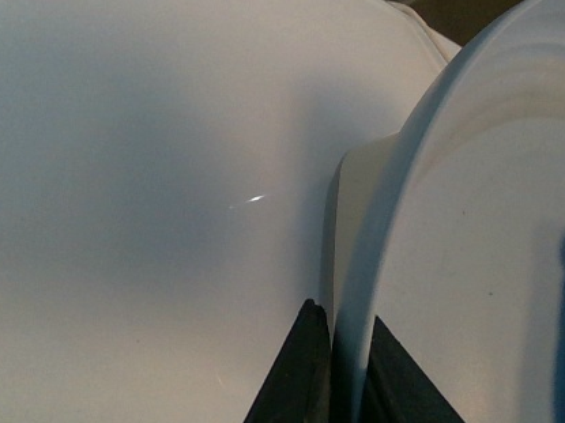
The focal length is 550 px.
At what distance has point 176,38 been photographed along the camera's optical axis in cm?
45.8

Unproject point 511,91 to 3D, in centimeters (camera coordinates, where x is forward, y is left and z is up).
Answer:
(13.4, -5.7, 3.0)

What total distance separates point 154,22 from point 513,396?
409 millimetres

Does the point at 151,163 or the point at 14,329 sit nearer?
the point at 14,329

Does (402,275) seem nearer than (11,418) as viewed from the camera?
Yes

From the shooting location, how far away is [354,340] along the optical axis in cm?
8.5

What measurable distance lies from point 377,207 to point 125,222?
335mm

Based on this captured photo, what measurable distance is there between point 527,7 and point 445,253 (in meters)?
0.056

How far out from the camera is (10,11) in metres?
0.379

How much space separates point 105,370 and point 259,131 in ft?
0.778

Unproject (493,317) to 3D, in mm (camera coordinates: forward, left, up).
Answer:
(131, -51, -26)

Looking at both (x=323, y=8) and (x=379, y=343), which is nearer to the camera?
(x=379, y=343)

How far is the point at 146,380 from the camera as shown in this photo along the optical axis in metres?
0.377

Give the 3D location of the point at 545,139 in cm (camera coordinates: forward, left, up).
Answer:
(14.5, -7.1, 1.9)

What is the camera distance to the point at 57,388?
13.50 inches

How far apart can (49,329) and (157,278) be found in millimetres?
81

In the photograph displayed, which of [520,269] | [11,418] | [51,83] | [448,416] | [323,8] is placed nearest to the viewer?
[448,416]

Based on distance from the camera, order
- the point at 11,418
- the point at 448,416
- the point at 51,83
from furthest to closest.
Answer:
the point at 51,83 → the point at 11,418 → the point at 448,416

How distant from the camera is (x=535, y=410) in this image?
137mm

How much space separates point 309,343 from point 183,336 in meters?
0.333

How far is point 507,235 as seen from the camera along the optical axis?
13.5cm

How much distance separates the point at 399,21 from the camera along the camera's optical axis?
658 millimetres

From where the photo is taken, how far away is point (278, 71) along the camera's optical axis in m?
0.517
